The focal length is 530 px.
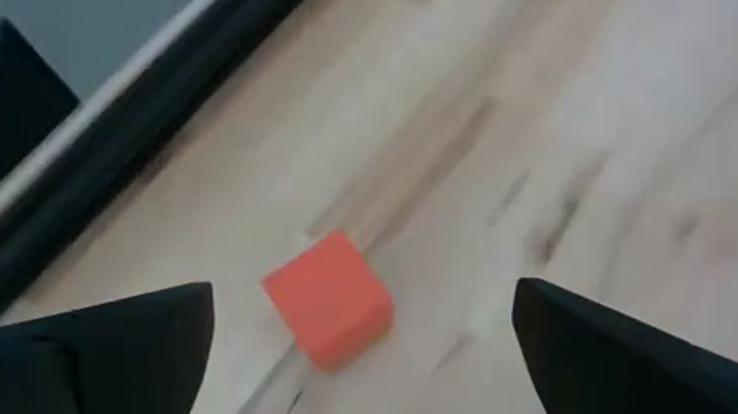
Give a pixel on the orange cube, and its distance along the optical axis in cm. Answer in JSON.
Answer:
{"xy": [329, 298], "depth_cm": 15.4}

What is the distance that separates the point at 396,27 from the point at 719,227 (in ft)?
0.458

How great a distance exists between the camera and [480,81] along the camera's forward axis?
216mm

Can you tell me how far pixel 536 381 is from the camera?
0.332 ft

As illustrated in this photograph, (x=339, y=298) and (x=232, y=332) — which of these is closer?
(x=339, y=298)

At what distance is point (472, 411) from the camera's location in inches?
6.70

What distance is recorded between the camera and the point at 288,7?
0.234 metres

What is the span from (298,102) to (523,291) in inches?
5.37

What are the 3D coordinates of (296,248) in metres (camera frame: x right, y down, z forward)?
(-0.027, 0.015, 0.191)

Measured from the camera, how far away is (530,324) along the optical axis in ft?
0.337

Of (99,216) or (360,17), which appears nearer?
(99,216)

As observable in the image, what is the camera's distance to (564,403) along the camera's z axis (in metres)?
0.092

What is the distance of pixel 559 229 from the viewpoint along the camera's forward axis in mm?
192

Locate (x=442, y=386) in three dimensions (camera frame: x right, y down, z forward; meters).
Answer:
(0.023, 0.058, 0.173)

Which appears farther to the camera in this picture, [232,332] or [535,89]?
[535,89]

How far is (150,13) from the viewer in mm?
1285

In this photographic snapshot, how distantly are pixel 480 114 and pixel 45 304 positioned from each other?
179 millimetres

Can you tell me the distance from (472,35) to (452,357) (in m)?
0.130

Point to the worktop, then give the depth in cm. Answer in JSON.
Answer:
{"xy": [638, 109], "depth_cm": 21.0}
